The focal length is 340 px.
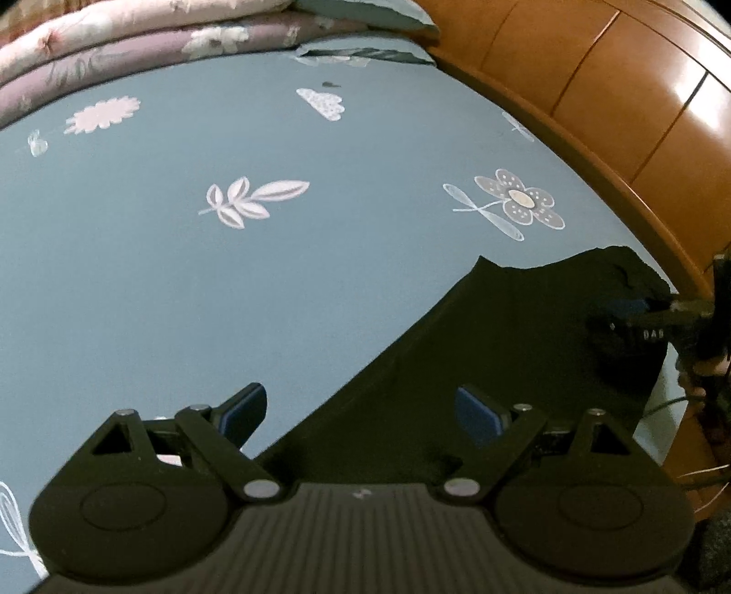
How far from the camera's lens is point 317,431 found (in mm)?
219

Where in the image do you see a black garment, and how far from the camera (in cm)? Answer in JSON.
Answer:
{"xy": [502, 338], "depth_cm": 30.1}

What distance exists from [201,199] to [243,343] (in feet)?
0.587

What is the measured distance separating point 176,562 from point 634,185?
85.1 centimetres

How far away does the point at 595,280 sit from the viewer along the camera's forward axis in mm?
373

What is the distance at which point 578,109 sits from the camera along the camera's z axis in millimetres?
575

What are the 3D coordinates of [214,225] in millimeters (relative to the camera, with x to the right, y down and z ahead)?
(-147, -81, 310)

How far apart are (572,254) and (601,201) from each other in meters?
0.313

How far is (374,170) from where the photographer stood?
42.1cm

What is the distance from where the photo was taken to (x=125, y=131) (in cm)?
37.0

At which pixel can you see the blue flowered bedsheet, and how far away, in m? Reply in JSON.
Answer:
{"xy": [182, 273], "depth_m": 0.273}

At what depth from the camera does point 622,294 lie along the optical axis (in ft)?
1.210

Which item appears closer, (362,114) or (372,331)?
(372,331)

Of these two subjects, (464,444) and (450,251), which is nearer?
(464,444)

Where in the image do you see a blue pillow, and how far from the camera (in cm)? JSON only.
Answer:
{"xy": [365, 14], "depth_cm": 66.3}

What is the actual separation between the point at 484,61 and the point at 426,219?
723mm

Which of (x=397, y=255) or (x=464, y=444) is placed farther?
(x=397, y=255)

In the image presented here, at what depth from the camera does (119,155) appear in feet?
1.113

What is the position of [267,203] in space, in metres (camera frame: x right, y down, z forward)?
(-0.102, -0.111, 0.342)

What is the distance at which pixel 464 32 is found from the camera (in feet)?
2.375
